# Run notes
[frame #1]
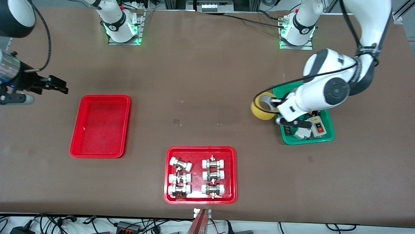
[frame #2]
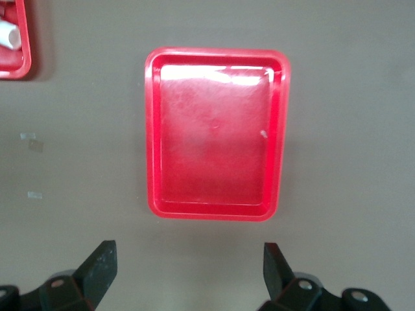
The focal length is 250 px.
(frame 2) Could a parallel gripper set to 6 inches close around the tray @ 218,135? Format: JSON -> {"answer": false}
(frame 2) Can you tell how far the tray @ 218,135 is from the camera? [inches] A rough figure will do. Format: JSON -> {"answer_in": 20}
